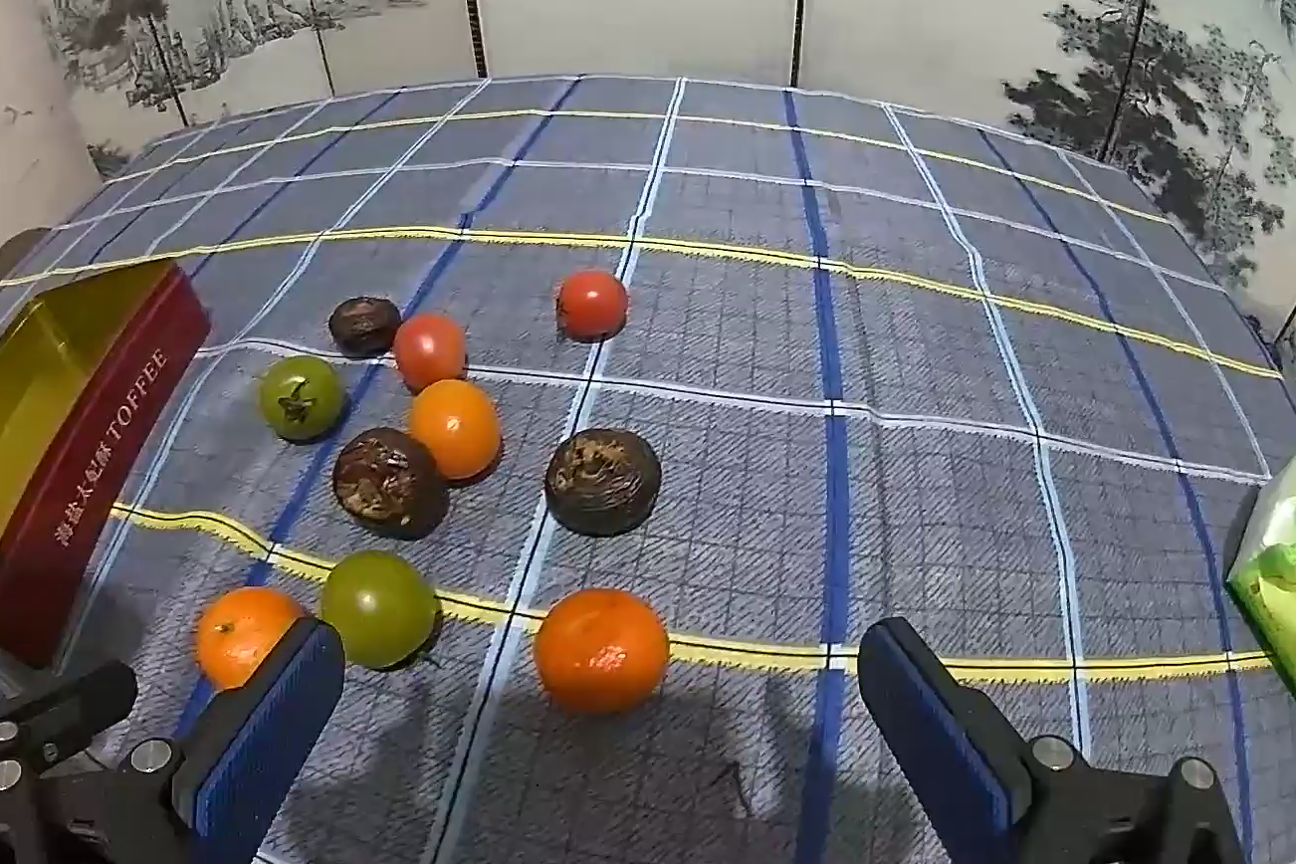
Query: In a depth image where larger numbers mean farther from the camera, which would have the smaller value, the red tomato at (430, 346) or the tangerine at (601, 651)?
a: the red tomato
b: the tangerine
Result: b
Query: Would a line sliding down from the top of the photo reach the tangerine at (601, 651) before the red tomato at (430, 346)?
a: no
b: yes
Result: a
